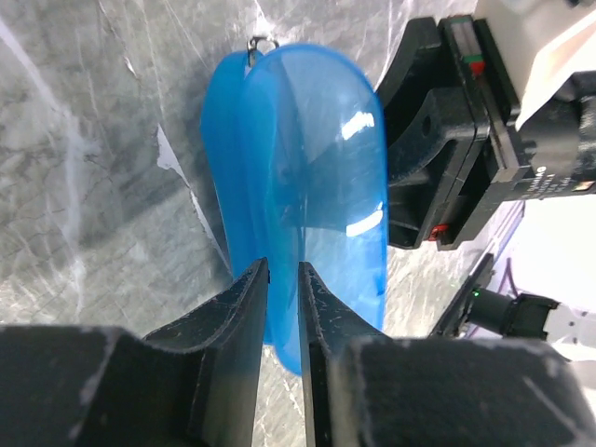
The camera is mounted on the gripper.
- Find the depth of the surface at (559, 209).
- 711mm
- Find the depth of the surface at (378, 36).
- 267mm
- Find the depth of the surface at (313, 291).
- 107mm
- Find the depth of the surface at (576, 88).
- 151mm
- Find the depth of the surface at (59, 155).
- 142mm
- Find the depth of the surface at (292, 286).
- 163mm
